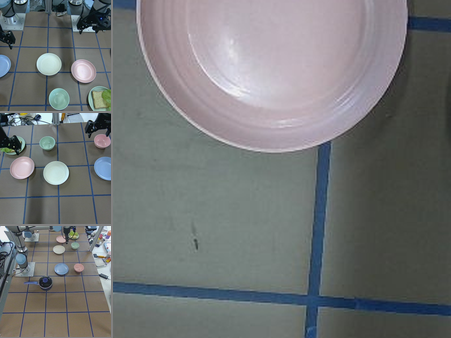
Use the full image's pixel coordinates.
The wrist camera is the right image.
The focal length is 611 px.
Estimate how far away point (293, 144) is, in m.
0.472
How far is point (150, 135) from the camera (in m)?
0.489
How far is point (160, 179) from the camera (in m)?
0.498
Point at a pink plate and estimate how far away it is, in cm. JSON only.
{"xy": [272, 11], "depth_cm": 46.2}
